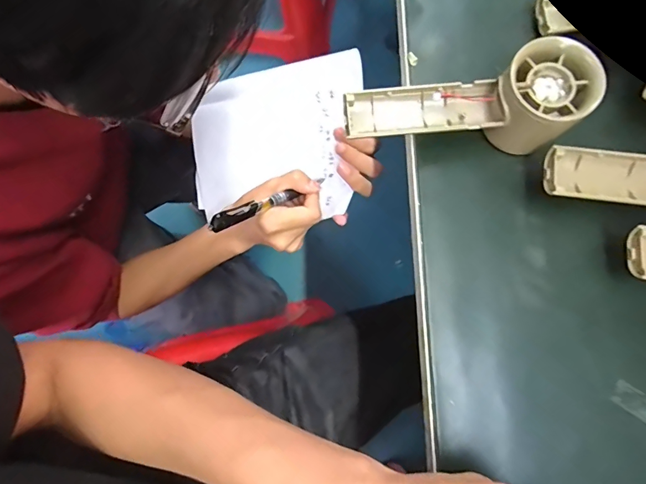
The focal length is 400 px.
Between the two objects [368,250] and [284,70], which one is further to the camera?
[368,250]

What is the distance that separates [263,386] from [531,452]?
0.891ft

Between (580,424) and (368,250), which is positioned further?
(368,250)

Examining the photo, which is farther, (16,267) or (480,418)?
(16,267)

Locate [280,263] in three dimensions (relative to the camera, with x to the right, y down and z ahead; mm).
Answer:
(-101, 51, 944)

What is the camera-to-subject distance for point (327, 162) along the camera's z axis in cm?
43.4

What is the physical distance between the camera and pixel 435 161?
30.2 cm

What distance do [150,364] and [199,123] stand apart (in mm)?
309

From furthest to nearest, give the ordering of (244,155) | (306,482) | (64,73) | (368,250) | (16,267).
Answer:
(368,250)
(244,155)
(16,267)
(306,482)
(64,73)

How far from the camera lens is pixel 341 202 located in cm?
40.8

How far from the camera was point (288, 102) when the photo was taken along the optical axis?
1.426 feet

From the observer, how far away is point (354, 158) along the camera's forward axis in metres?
0.405

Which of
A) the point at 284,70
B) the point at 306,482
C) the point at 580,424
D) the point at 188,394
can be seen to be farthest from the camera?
the point at 284,70

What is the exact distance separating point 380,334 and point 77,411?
1.134 feet

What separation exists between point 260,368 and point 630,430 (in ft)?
1.107

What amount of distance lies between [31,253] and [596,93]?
482mm

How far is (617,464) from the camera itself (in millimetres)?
260

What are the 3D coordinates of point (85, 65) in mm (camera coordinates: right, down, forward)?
(-97, -72, 162)

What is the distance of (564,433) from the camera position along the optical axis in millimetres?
262

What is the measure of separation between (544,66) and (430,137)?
8.3 cm

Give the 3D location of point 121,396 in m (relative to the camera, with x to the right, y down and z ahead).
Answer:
(-0.120, 0.092, 0.236)

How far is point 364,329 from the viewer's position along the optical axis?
1.702 feet

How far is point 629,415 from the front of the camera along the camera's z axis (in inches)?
10.18
